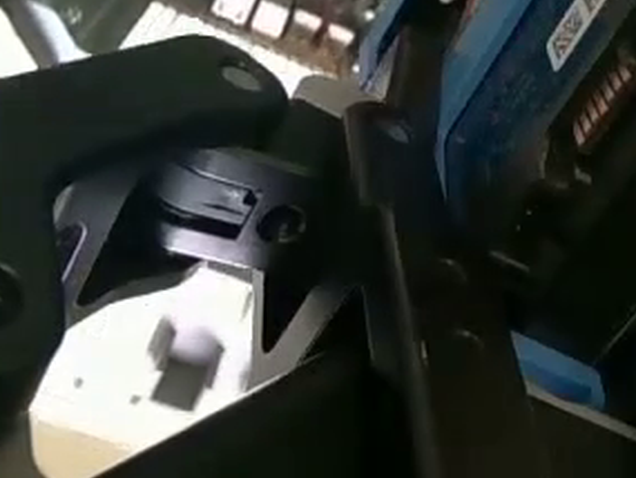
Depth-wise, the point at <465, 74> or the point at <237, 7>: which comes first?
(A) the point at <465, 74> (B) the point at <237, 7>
(A)
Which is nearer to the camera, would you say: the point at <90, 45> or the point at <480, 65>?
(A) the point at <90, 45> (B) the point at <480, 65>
(B)
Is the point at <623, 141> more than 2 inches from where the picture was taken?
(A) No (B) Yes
(B)
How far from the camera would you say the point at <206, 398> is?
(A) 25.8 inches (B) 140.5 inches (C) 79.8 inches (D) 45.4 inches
(A)
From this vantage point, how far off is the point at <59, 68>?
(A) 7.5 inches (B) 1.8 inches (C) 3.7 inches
(C)
